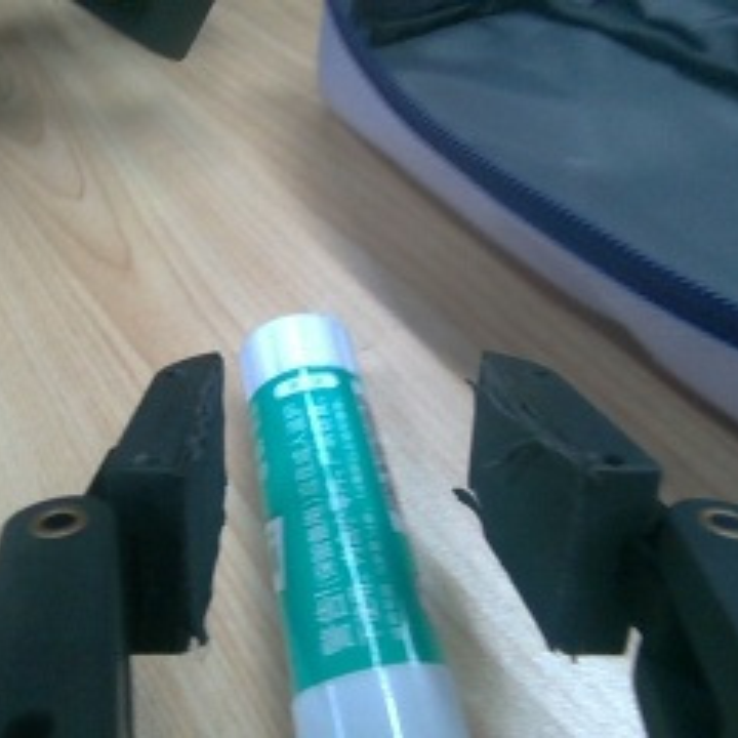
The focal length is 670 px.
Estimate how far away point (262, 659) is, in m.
0.12
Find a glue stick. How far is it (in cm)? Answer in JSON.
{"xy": [370, 671], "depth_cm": 9.6}
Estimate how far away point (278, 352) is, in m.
0.14
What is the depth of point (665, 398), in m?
0.15
